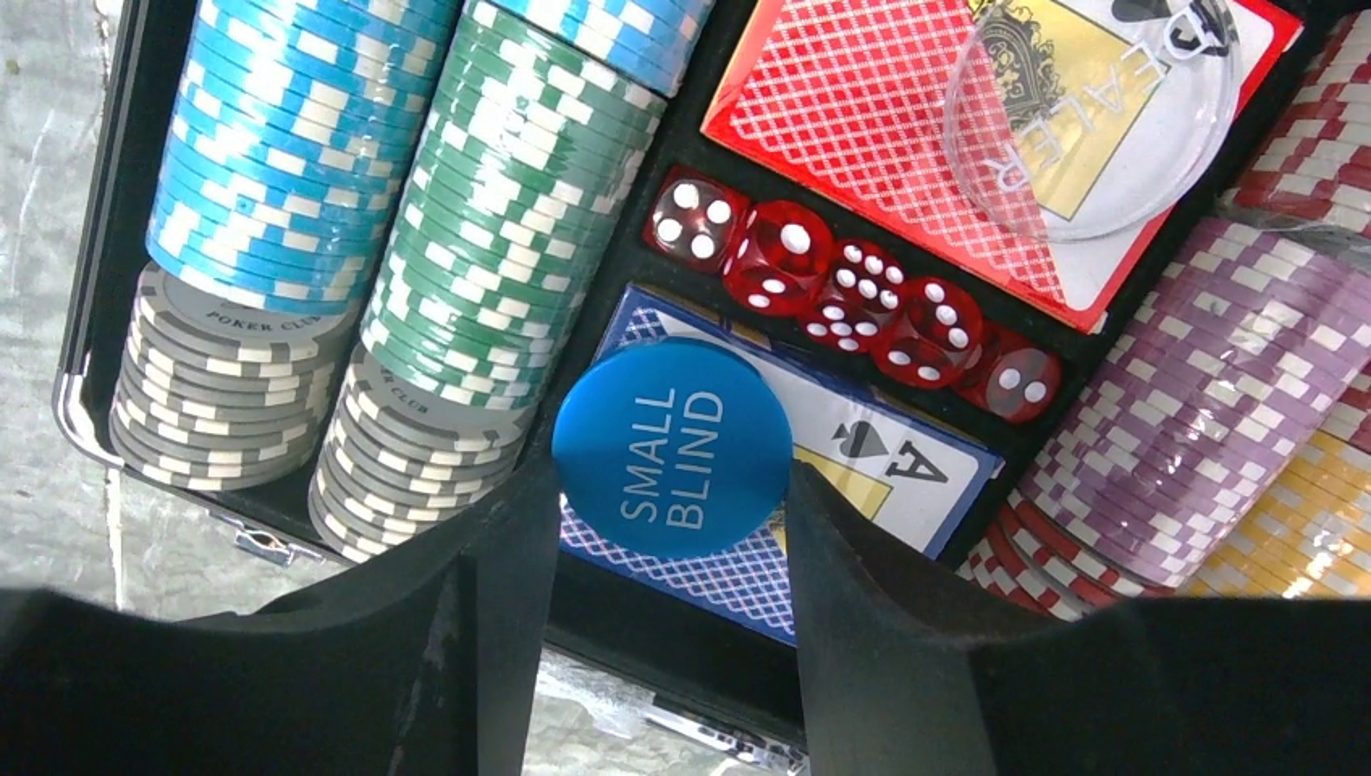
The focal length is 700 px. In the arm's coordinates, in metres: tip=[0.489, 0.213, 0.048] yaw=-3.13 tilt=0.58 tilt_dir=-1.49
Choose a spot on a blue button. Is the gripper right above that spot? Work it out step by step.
Blue button: pixel (673, 445)
Going straight down, the gripper lands at: (671, 472)
Error right in the image ≈ 0.001 m
Error up in the image ≈ 0.007 m
Image right, in the arm's axes = (cos(yaw), sin(yaw)) = (cos(-3.13), sin(-3.13)) = (-1.000, -0.012)
Image up, in the arm's axes = (-sin(yaw), cos(yaw)) = (0.012, -1.000)
Move = error right * image right + error up * image up = 0.001 * (-1.000, -0.012) + 0.007 * (0.012, -1.000) = (-0.001, -0.007) m
Goal = tip + move = (0.489, 0.213) + (-0.001, -0.007) = (0.488, 0.206) m
Length of the move = sqrt((-0.001)^2 + (-0.007)^2) = 0.007 m
Lined up (within 0.02 m)? 0.007 < 0.02, so yes
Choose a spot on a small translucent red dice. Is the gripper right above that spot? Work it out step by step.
Small translucent red dice: pixel (778, 265)
Going straight down, the gripper lands at: (671, 472)
Error right in the image ≈ 0.022 m
Error up in the image ≈ 0.044 m
Image right, in the arm's axes = (cos(yaw), sin(yaw)) = (cos(-3.13), sin(-3.13)) = (-1.000, -0.012)
Image up, in the arm's axes = (-sin(yaw), cos(yaw)) = (0.012, -1.000)
Move = error right * image right + error up * image up = 0.022 * (-1.000, -0.012) + 0.044 * (0.012, -1.000) = (-0.021, -0.044) m
Goal = tip + move = (0.489, 0.213) + (-0.021, -0.044) = (0.468, 0.169) m
Length of the move = sqrt((-0.021)^2 + (-0.044)^2) = 0.049 m
Lined up (within 0.02 m)? 0.049 >= 0.02, so no
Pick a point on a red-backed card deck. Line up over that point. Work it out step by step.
Red-backed card deck: pixel (825, 109)
Going straight down, the gripper lands at: (671, 472)
Error right in the image ≈ 0.030 m
Error up in the image ≈ 0.073 m
Image right, in the arm's axes = (cos(yaw), sin(yaw)) = (cos(-3.13), sin(-3.13)) = (-1.000, -0.012)
Image up, in the arm's axes = (-sin(yaw), cos(yaw)) = (0.012, -1.000)
Move = error right * image right + error up * image up = 0.030 * (-1.000, -0.012) + 0.073 * (0.012, -1.000) = (-0.029, -0.073) m
Goal = tip + move = (0.489, 0.213) + (-0.029, -0.073) = (0.460, 0.140) m
Length of the move = sqrt((-0.029)^2 + (-0.073)^2) = 0.079 m
Already lined up (within 0.02 m)? 0.079 >= 0.02, so no
